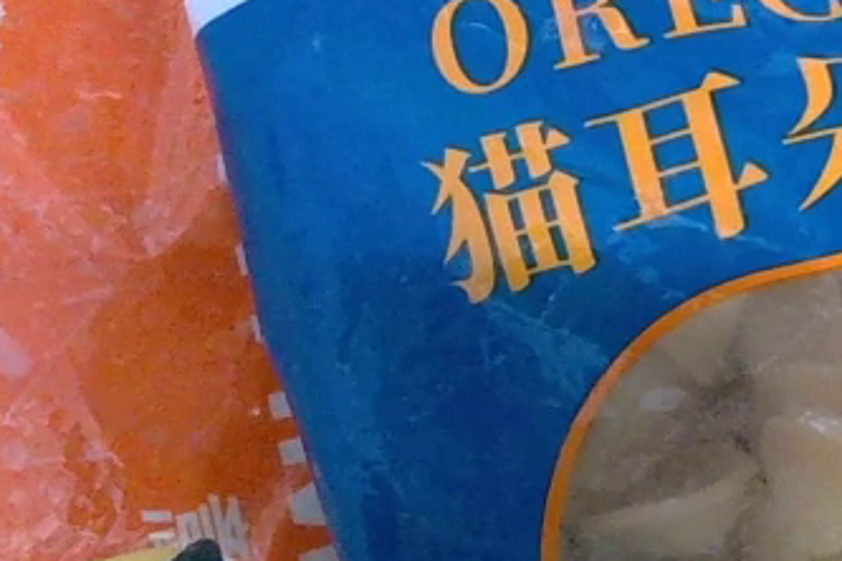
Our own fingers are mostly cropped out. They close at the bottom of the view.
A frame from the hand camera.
The orange macaroni bag at (21, 382) sits on which side of the fingers, left or right? Reply in plain English.
The orange macaroni bag at (21, 382) lies to the gripper's left.

